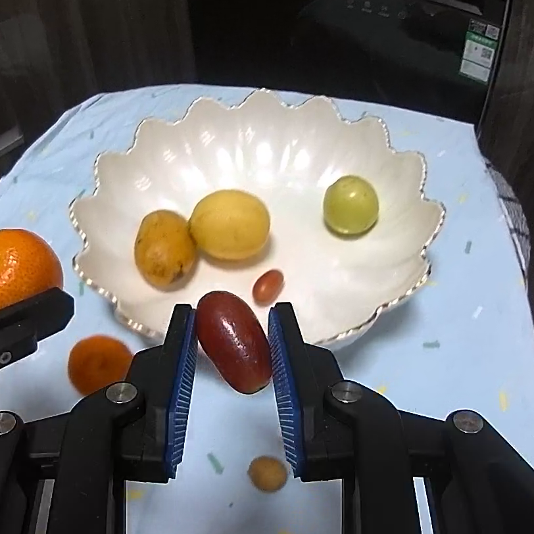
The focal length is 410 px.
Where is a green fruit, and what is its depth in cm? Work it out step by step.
Position in the image: (349, 204)
Edge pixels: (350, 175), (350, 238)
Apparent size = 238 − 175 = 63 px
Real size ≈ 5.2 cm
Distance = focal length × real size / apparent size = 410 × 5.2 / 63 = 33.8 cm
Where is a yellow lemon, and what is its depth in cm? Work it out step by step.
Position in the image: (229, 225)
Edge pixels: (189, 226), (270, 226)
Apparent size = 270 − 189 = 81 px
Real size ≈ 6.1 cm
Distance = focal length × real size / apparent size = 410 × 6.1 / 81 = 30.9 cm
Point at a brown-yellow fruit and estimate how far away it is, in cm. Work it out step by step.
Position in the image: (164, 248)
Edge pixels: (134, 260), (192, 238)
Apparent size = √((192 − 134)² + (260 − 238)²) = 62 px
Real size ≈ 4.7 cm
Distance = focal length × real size / apparent size = 410 × 4.7 / 62 = 31.1 cm
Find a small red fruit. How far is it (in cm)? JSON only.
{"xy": [267, 286], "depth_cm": 29.1}
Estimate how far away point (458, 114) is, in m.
0.511
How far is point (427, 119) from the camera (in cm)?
45.7
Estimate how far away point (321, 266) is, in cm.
31.7
